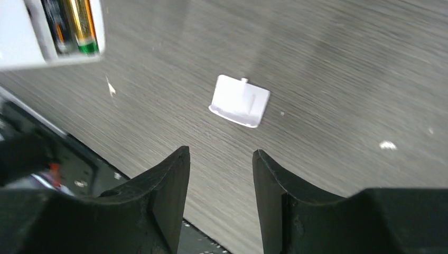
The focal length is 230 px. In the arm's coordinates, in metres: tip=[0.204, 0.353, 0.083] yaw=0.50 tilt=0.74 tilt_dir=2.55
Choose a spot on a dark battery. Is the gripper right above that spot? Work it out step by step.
Dark battery: pixel (66, 37)
Spot straight below the gripper: (251, 129)
Offset right in the image ≈ -0.068 m
Offset up in the image ≈ 0.069 m
Image right, in the arm's axes = (cos(yaw), sin(yaw)) = (cos(0.50), sin(0.50)) = (0.878, 0.479)
Image up, in the arm's axes = (-sin(yaw), cos(yaw)) = (-0.479, 0.878)
Move = offset right × image right + offset up × image up = -0.068 × (0.878, 0.479) + 0.069 × (-0.479, 0.878) = (-0.093, 0.028) m
Target = tip + move = (0.204, 0.353) + (-0.093, 0.028) = (0.111, 0.381) m
Distance to move = √((-0.093)² + 0.028²) = 0.097 m
Lined up (within 0.02 m)? 0.097 ≥ 0.02, so no
